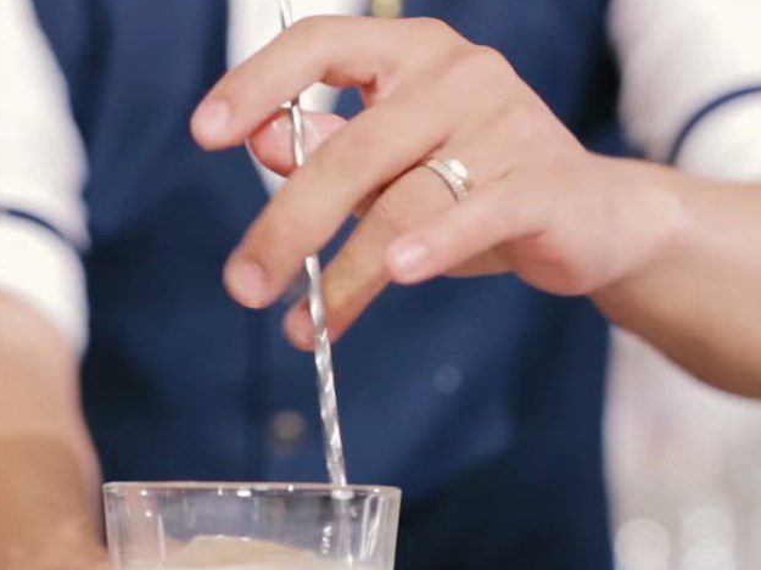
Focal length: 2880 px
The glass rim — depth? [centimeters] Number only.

84.2

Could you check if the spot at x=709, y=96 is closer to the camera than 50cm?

No.

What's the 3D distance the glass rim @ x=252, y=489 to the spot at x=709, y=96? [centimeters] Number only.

40.4

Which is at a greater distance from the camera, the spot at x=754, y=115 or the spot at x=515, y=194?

spot at x=754, y=115

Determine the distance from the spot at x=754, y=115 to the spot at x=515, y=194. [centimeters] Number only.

25.1

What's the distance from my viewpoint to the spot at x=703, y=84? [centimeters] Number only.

117.3

